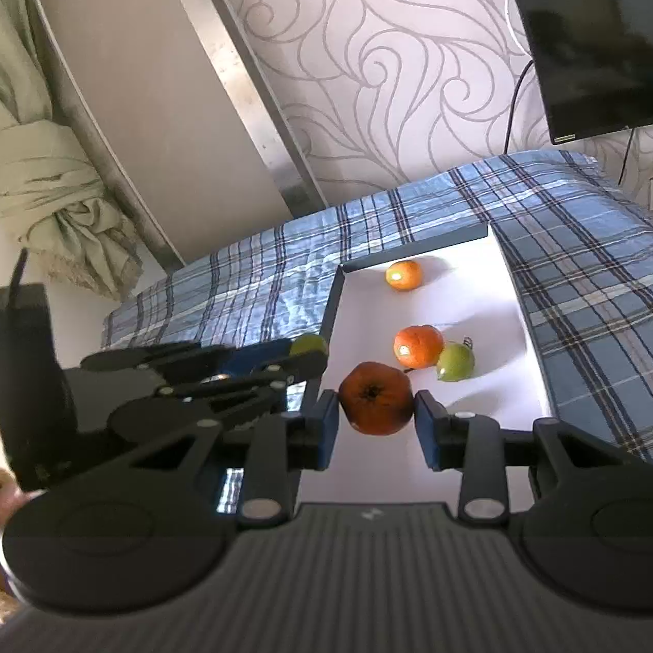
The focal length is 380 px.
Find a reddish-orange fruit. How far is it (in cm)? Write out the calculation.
Location: (376, 399)
Edge pixels: (375, 362), (375, 435)
Size in the image = 435 - 362 = 73 px
Real size ≈ 2.8 cm
Depth = focal length · real size / size in the image = 380 · 2.8 / 73 = 14.6 cm
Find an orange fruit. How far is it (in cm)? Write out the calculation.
Location: (404, 275)
Edge pixels: (384, 278), (423, 274)
Size in the image = √((423 - 384)² + (278 - 274)²) = 39 px
Real size ≈ 4.0 cm
Depth = focal length · real size / size in the image = 380 · 4.0 / 39 = 39.0 cm
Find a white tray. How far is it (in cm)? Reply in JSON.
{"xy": [471, 257], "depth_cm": 38.7}
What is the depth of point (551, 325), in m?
0.29
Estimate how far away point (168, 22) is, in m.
0.45
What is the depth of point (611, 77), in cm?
49.5
